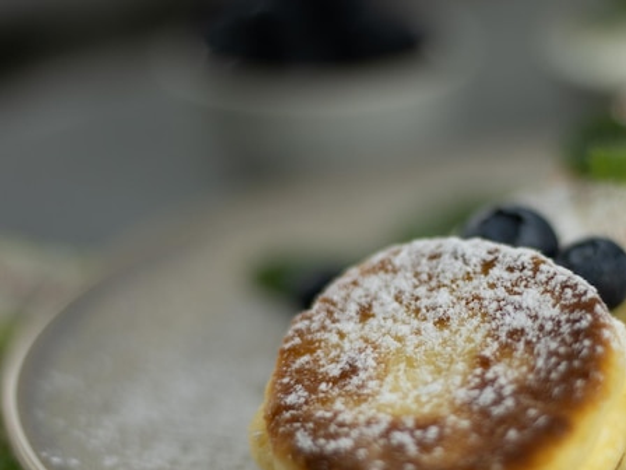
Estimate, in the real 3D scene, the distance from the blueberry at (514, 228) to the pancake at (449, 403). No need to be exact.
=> 2 inches.
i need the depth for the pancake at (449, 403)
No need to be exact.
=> 11 inches.
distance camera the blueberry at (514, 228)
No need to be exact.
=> 12 inches.
